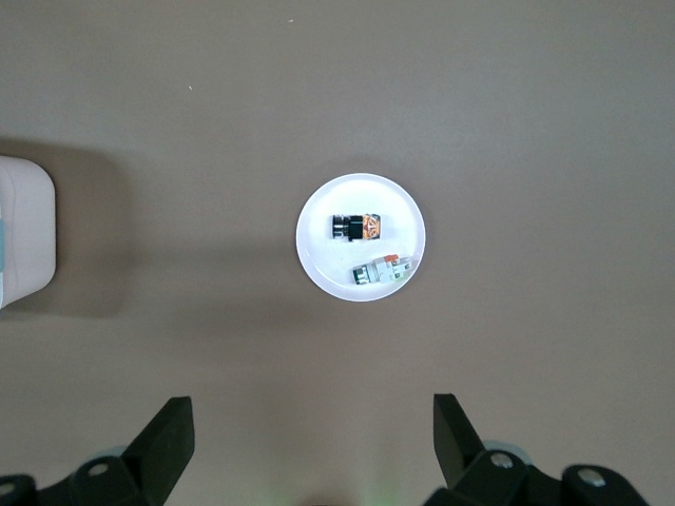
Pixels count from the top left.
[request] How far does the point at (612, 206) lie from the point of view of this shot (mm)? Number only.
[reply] 583
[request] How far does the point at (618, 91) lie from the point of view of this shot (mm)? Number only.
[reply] 557
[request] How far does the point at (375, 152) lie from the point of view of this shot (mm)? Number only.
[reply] 580
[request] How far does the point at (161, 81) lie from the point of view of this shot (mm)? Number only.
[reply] 570
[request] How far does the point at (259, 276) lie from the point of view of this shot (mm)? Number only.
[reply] 615
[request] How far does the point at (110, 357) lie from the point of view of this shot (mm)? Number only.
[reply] 642
